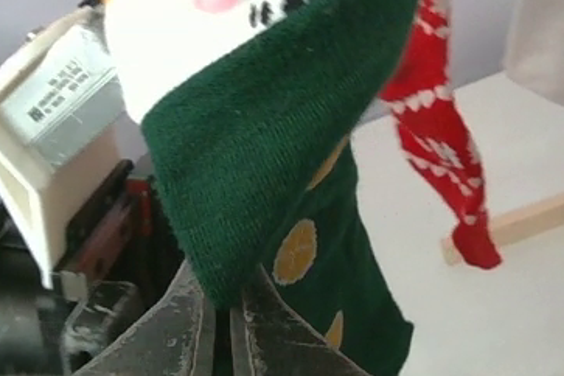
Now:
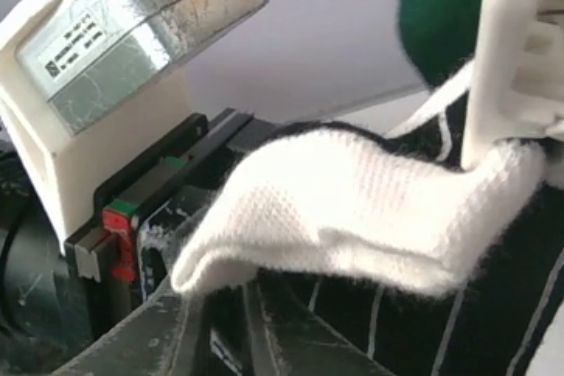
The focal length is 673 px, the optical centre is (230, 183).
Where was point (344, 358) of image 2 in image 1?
on the gripper
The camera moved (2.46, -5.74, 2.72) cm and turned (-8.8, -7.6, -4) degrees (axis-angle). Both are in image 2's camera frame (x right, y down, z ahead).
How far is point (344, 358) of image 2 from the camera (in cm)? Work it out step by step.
In image 1: it moves with the camera, so can't triangulate
Estimated depth ≈ 8.5 cm
